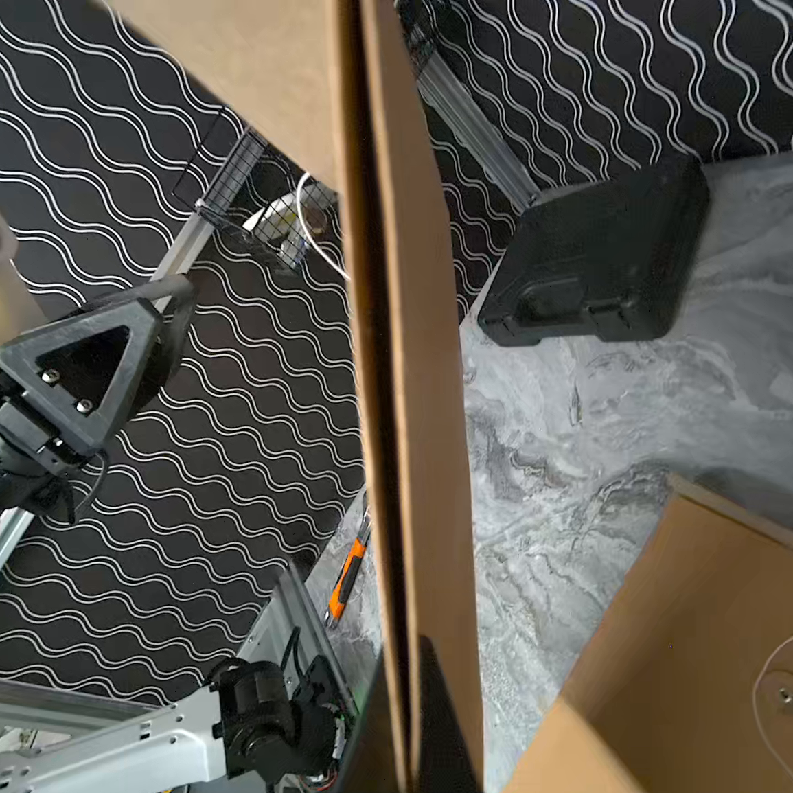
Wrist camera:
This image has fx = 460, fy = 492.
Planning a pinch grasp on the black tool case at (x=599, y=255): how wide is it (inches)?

9.0

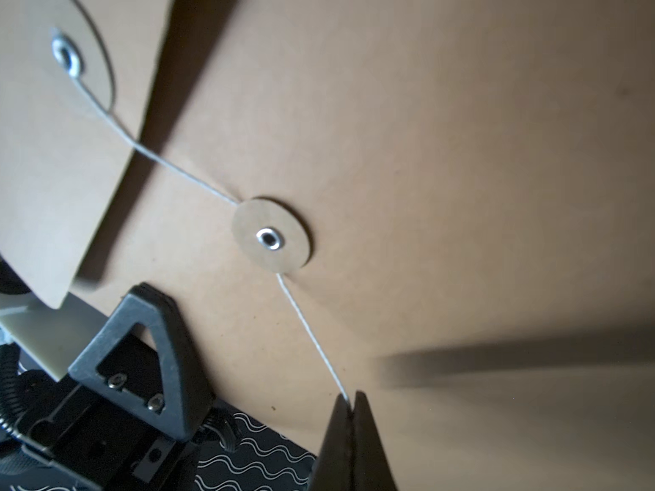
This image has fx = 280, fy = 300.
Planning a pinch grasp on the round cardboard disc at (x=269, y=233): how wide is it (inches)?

0.8

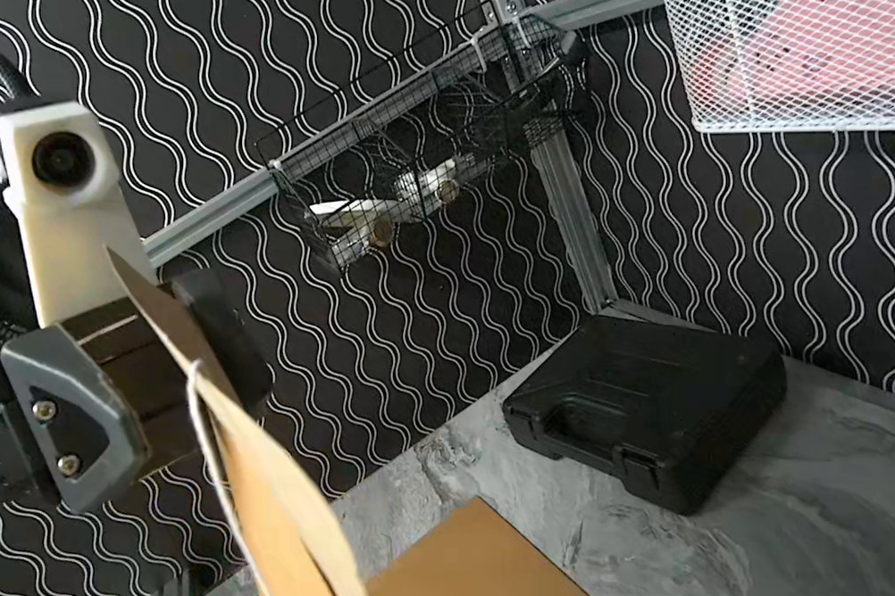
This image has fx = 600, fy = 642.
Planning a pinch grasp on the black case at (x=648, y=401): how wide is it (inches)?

9.0

